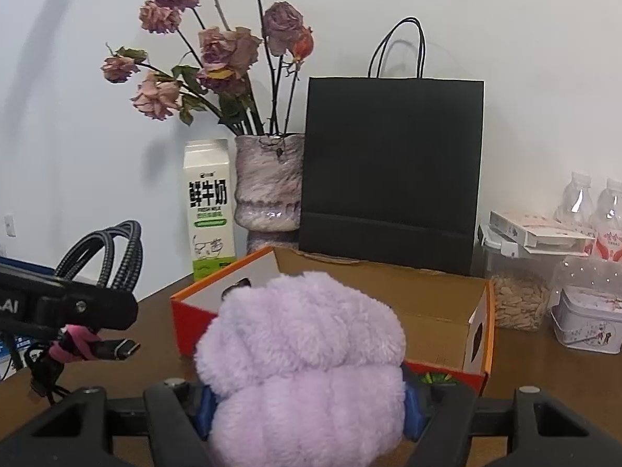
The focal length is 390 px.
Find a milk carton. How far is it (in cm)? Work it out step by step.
Position in the image: (209, 195)
Edge pixels: (187, 211), (232, 208)
Apparent size = √((232 - 187)² + (211 - 208)²) = 45 px
True size ≈ 6.9 cm
Distance from the camera = focal length × true size / apparent size = 390 × 6.9 / 45 = 59.8 cm
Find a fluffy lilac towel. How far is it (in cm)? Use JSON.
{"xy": [299, 357], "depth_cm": 9.8}
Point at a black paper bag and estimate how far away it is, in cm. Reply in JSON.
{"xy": [391, 155], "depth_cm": 47.9}
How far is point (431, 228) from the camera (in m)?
0.481
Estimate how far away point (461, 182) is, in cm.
44.2
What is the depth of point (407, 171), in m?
0.475
